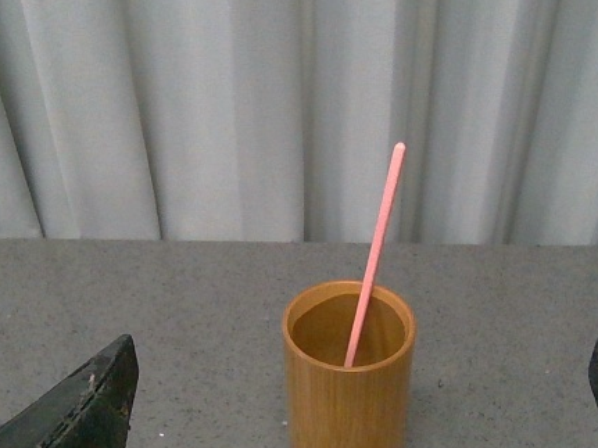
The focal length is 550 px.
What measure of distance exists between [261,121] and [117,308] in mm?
239

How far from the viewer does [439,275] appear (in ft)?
1.959

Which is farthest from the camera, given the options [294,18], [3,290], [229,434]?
[3,290]

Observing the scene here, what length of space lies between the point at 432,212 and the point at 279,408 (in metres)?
0.340

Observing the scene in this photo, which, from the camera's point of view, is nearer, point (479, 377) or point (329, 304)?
point (329, 304)

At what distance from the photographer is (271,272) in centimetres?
60.0

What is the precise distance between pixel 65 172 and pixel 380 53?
365 millimetres

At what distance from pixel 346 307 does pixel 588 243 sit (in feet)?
1.393

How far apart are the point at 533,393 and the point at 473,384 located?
4.8 centimetres

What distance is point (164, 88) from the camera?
0.590 meters

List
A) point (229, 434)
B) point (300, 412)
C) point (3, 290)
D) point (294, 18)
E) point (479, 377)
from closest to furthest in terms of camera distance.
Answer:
point (300, 412)
point (229, 434)
point (479, 377)
point (294, 18)
point (3, 290)

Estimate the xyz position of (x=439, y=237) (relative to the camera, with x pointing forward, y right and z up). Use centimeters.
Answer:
(68.8, 17.5, -1.7)

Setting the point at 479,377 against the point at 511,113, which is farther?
the point at 511,113

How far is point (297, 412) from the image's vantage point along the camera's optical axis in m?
0.346

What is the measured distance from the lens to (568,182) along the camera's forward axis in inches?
24.83

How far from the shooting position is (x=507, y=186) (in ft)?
2.142

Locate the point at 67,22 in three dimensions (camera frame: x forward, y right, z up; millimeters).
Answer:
(524, -219, 191)

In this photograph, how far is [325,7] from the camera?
0.553 meters

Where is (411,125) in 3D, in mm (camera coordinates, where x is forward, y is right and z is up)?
(614, 125, 110)

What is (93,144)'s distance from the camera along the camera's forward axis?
23.44 inches

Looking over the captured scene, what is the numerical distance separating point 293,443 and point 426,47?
414 millimetres

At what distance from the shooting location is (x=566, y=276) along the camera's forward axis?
23.34 inches

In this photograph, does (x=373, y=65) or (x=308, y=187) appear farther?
(x=308, y=187)
